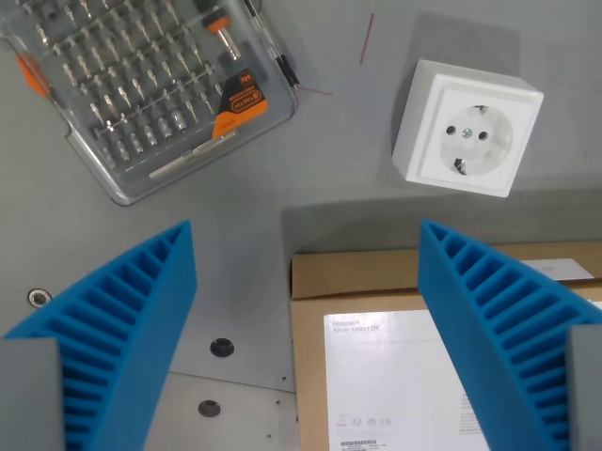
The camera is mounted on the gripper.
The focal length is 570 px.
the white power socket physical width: 7.2 centimetres
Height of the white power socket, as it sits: 5.1 centimetres
